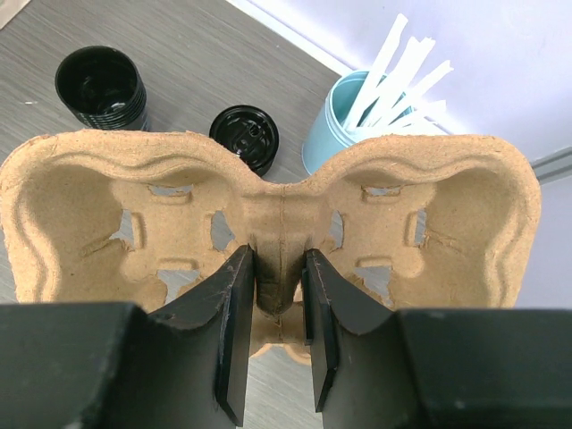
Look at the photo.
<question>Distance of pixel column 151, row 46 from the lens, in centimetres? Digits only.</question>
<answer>54.9</answer>
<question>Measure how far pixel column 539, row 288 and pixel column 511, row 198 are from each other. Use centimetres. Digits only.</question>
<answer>40.3</answer>
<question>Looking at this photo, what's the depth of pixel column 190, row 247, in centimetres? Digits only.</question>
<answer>17.3</answer>
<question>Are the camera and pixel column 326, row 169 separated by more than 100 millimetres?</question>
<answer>yes</answer>
